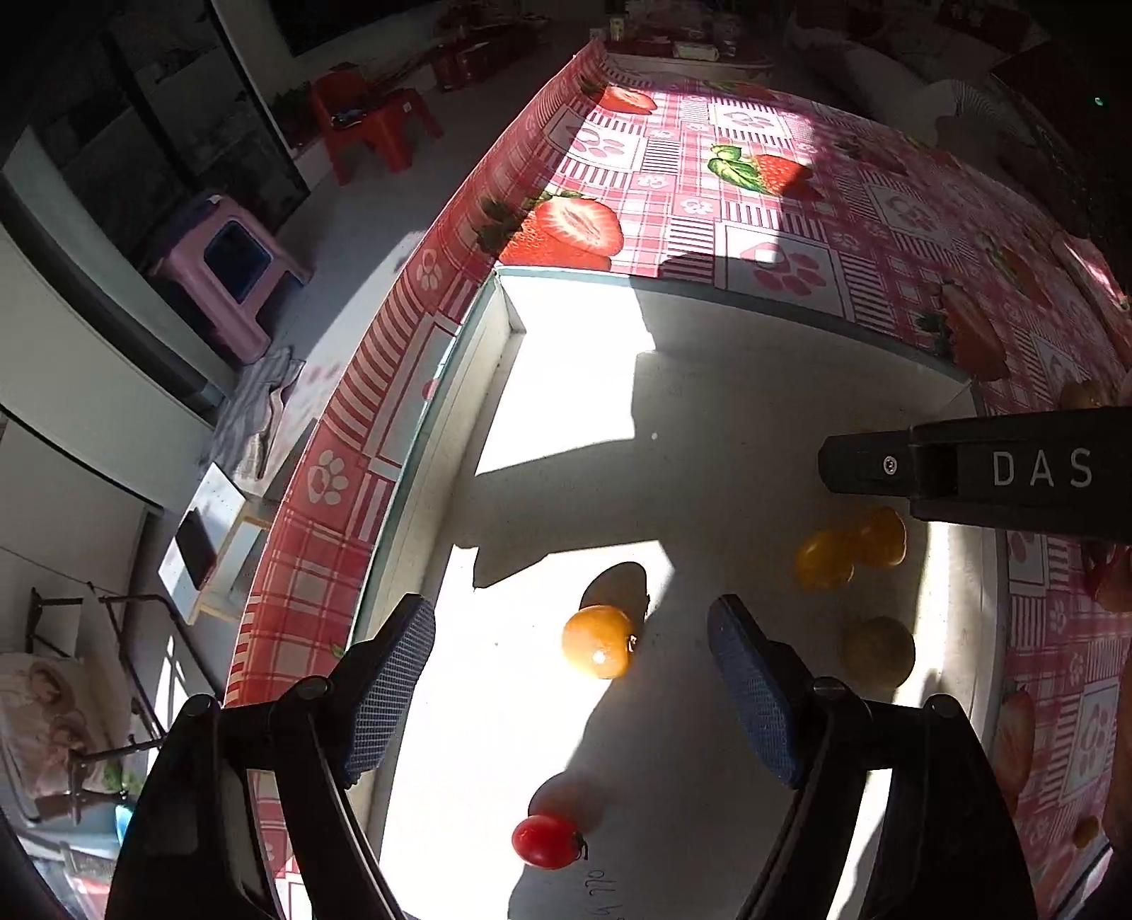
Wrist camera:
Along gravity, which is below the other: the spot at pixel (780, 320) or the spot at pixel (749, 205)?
the spot at pixel (749, 205)

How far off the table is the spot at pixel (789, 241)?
0.0 cm

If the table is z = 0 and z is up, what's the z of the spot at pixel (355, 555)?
1.8 cm

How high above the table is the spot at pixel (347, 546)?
2.1 cm

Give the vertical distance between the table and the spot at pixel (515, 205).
2.0 cm

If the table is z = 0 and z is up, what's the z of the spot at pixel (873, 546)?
1.9 cm

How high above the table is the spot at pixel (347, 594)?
1.7 cm

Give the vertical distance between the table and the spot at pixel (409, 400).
2.0 cm

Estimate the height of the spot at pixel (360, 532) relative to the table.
1.9 cm

